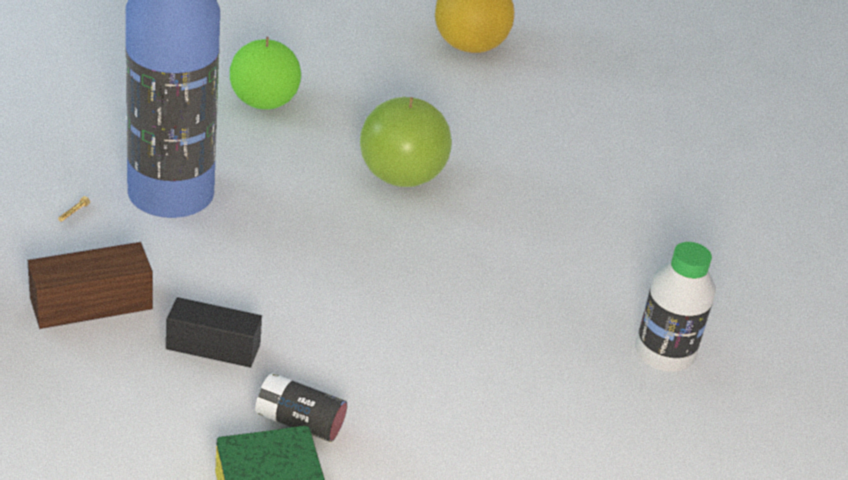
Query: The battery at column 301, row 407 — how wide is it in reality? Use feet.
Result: 0.1 ft
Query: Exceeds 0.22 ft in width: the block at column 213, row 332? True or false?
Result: false
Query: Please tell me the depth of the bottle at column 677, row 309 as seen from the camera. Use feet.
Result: 4.0 ft
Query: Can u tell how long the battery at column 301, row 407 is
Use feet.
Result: 0.2 ft
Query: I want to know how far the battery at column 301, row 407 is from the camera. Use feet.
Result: 3.8 ft
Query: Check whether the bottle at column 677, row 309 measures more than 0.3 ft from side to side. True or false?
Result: false
